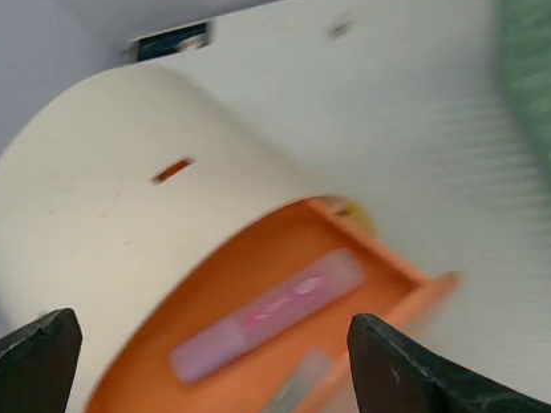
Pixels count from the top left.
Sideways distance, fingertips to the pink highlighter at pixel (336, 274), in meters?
right 0.060 meters
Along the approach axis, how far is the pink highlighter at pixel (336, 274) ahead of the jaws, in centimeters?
8.9 centimeters
